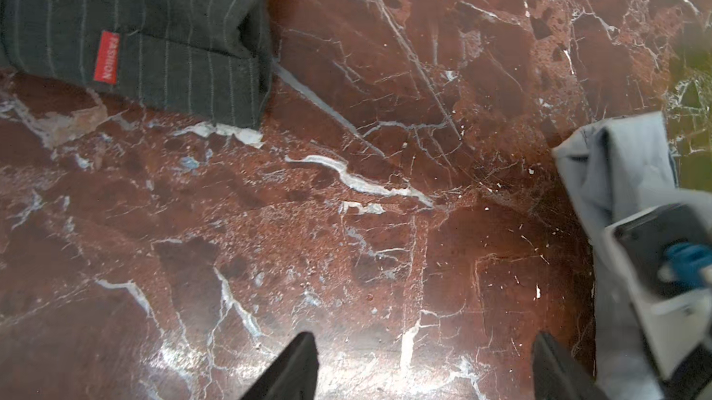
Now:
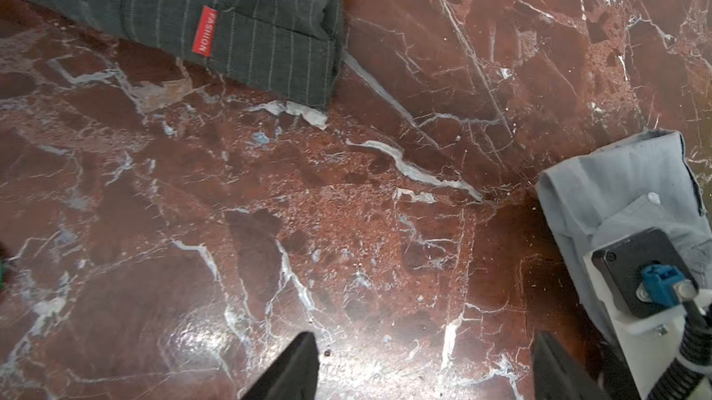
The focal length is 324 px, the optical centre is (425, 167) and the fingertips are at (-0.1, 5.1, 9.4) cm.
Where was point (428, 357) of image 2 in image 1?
[386, 368]
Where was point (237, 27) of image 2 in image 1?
[145, 50]
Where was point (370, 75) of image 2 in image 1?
[307, 87]
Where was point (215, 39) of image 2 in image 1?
[121, 65]
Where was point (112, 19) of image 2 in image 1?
out of view
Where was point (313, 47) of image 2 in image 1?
[234, 66]
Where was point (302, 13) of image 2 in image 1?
[215, 32]
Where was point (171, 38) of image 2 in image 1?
[68, 67]
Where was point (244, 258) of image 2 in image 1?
[180, 290]
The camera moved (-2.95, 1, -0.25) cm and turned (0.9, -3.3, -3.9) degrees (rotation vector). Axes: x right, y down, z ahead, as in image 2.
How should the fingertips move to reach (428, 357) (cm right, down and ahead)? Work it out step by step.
Match in image 1: (386, 368)
Lens distortion: small
Corrected for the turn = (386, 368) rotated by (-0.9, 3.3, 3.9) degrees = (391, 371)
Parallax in x = 391 - 428 = -37 px
Pixels from centre = 391 - 425 = -34 px
Depth = (focal length × move right - pixels from centre × move ahead) / parallax = (324 × (-2.95) - (-34) × (-0.25)) / (-37) = (-955.8 - 8.5) / (-37) = -964.3 / (-37) = 26.1 cm
Right of the camera ≈ 0.2 cm
Down from the camera ≈ 14.3 cm
From the fingertips = (right, down, depth) - fingertips = (0.2, 14.3, 26.1) - (-0.1, 5.1, 9.4) = (0.3, 9.2, 16.7) cm
Between the fingers? no
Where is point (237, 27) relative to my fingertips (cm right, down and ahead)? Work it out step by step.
Match in image 1: (145, 50)
Lens distortion: small
Corrected for the turn = (145, 50) rotated by (-0.9, 3.3, 3.9) degrees = (185, 44)
Parallax in x = 185 - 237 = -52 px
Pixels from centre = 185 - 425 = -240 px
Depth = (focal length × move right - pixels from centre × move ahead) / parallax = (324 × (-2.95) - (-240) × (-0.25)) / (-52) = (-955.8 - 60) / (-52) = -1015.8 / (-52) = 19.5 cm
Right of the camera ≈ -11.4 cm
Down from the camera ≈ -8.0 cm
From the fingertips = (right, down, depth) - fingertips = (-11.4, -8.0, 19.5) - (-0.1, 5.1, 9.4) = (-11.3, -13.1, 10.1) cm
Between the fingers? no
